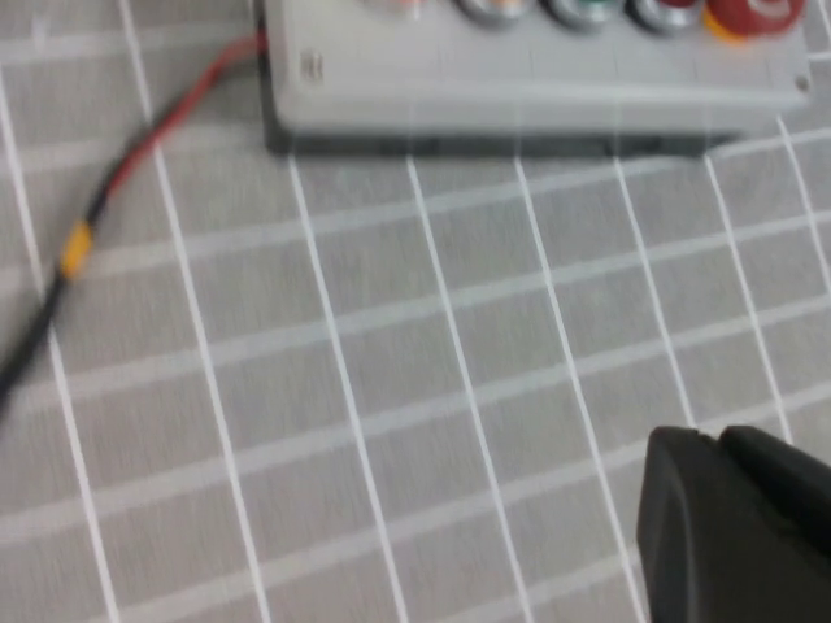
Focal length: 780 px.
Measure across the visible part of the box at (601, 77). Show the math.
Physical span ≈ 20.8 cm
Opposite edges: (261, 77), (810, 77)
Span in the image = 810 - 261 = 549 px
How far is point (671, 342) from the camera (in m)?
0.341
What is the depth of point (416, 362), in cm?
30.8
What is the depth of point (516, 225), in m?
0.329
